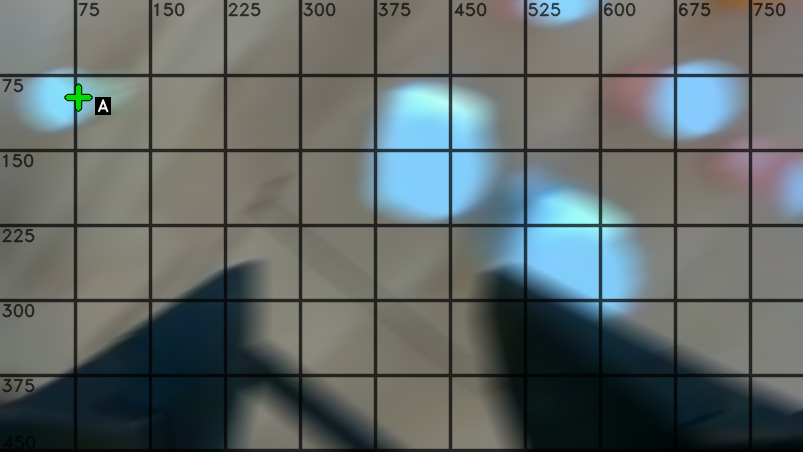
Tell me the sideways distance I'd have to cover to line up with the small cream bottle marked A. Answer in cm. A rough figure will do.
12 to the left
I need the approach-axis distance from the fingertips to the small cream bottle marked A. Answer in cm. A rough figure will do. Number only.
20
